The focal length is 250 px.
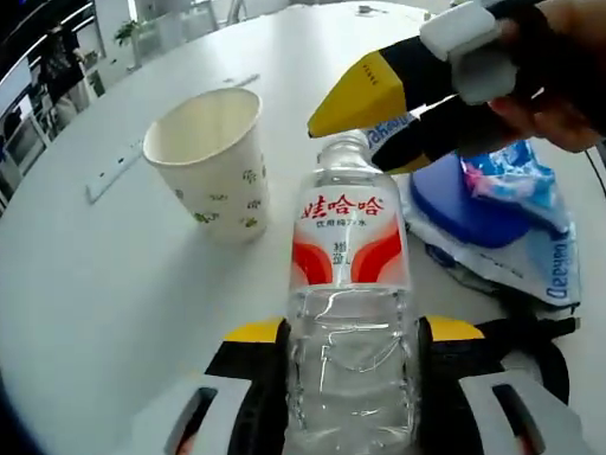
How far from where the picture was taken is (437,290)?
0.428ft

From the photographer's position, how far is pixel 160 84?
39.1cm

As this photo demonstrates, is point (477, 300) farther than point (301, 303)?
Yes

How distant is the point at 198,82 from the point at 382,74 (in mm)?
394

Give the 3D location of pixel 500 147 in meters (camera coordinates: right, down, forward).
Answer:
(0.117, -0.048, 0.111)

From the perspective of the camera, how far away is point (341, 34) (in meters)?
0.459

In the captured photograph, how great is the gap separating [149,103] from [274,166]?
1.068 ft

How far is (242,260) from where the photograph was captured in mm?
158

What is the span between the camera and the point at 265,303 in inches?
5.53

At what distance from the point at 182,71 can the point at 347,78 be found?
1.654ft

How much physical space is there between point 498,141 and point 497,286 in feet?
0.284

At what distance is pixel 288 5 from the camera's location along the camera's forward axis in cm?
145.5

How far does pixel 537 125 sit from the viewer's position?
0.076 meters

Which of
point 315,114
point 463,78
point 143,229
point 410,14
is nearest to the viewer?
point 463,78

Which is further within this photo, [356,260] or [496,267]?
[496,267]

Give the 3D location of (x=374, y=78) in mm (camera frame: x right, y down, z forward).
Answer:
(25, -56, 80)

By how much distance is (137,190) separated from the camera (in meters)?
0.211

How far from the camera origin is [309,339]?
8.9cm

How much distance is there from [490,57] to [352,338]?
12.6cm

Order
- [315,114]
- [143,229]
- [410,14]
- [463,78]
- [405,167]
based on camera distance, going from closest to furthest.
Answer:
[463,78] < [315,114] < [405,167] < [143,229] < [410,14]

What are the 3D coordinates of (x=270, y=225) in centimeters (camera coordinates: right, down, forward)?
(-2.2, -0.1, 17.0)

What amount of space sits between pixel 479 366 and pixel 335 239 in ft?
0.238

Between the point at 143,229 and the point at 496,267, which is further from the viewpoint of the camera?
the point at 143,229
